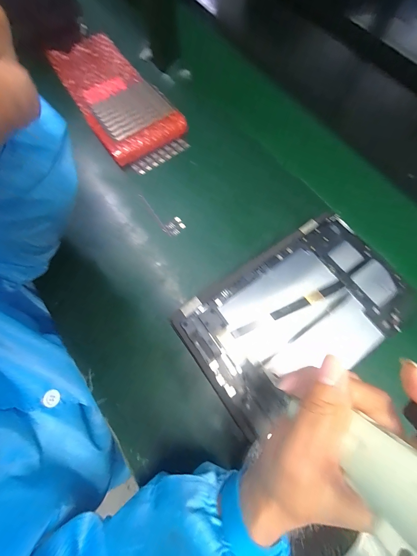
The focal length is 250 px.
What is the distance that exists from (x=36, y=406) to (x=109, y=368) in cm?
9.6

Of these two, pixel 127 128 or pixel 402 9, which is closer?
pixel 127 128

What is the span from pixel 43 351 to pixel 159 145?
0.324 metres

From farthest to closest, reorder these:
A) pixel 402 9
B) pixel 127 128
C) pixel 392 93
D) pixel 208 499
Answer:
pixel 402 9 > pixel 392 93 > pixel 127 128 > pixel 208 499

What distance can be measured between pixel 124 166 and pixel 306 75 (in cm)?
49.5

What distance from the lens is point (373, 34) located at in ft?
1.601

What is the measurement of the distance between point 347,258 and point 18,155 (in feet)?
1.060

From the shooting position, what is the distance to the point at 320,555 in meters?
0.223

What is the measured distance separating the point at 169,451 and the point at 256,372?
0.123 m

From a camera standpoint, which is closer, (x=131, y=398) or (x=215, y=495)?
(x=215, y=495)

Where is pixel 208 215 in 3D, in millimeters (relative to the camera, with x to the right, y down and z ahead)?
(-1, -90, 364)

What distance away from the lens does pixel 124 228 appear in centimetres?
35.5

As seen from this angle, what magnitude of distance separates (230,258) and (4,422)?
0.283 m

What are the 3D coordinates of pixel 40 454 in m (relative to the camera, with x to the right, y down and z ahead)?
(-0.188, 0.198, 0.281)

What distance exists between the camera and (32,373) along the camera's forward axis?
28.3 centimetres

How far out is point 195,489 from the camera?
17.8cm

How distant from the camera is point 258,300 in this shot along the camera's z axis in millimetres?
287

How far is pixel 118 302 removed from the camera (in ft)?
1.068

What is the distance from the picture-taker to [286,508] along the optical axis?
0.138 m

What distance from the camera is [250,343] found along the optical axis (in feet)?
0.888

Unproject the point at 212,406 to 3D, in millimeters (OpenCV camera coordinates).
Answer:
(4, 140, 274)

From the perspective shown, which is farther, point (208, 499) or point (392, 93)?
point (392, 93)

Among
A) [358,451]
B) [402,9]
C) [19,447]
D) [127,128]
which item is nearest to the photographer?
[358,451]
